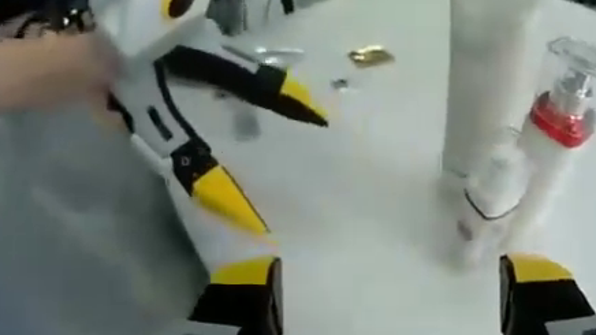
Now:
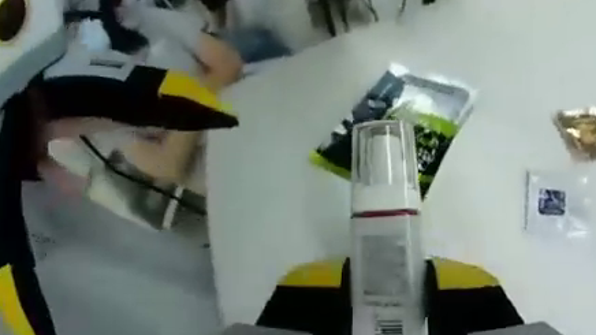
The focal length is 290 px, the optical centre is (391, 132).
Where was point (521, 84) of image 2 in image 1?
[332, 44]
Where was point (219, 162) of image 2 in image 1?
hidden
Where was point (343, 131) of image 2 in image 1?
hidden
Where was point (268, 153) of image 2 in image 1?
[186, 102]
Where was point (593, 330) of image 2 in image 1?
[368, 129]
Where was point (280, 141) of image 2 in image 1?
[193, 95]
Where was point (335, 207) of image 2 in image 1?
[225, 110]
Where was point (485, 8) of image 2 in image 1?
[321, 12]
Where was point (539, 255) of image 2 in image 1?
[331, 104]
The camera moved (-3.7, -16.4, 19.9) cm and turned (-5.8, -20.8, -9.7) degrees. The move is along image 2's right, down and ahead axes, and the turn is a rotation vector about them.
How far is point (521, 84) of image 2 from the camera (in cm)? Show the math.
Same point in image 1: (332, 44)
Lens distortion: too large to triangulate
Depth ≈ 30.2 cm
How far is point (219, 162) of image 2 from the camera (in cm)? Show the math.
Same point in image 1: hidden, so can't triangulate
Depth ≈ 29.1 cm
